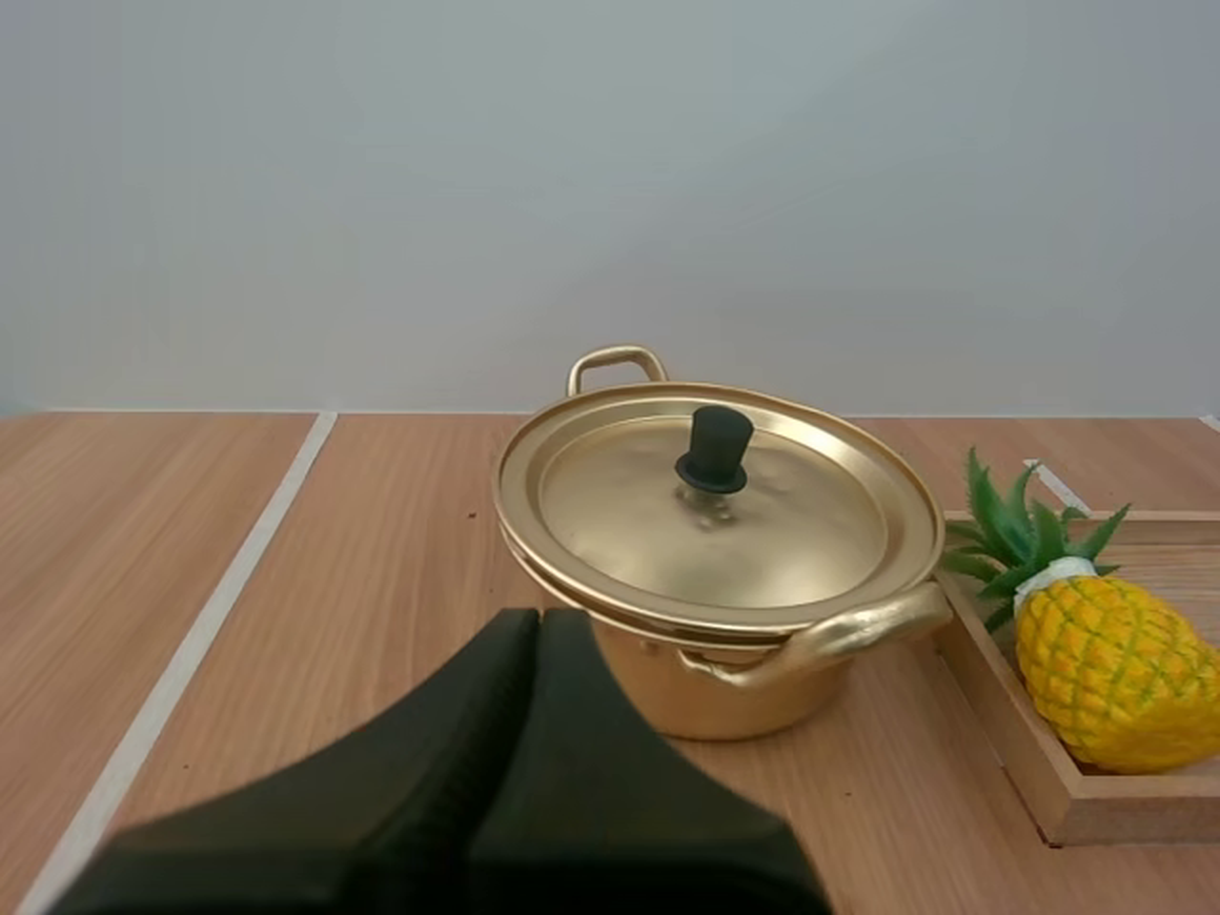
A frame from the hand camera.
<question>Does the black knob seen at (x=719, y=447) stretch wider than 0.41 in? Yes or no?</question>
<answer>Yes.</answer>
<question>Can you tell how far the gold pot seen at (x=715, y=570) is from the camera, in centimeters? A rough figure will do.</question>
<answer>Around 25 cm.</answer>
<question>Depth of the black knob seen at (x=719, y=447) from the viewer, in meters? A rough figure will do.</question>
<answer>Around 0.27 m.</answer>
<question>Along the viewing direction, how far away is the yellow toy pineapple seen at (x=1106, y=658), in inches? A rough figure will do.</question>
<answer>Around 9 in.</answer>
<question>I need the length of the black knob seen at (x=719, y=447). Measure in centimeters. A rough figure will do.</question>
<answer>Around 3 cm.</answer>
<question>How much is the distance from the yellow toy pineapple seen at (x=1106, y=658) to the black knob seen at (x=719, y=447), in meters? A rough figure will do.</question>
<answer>Around 0.14 m.</answer>
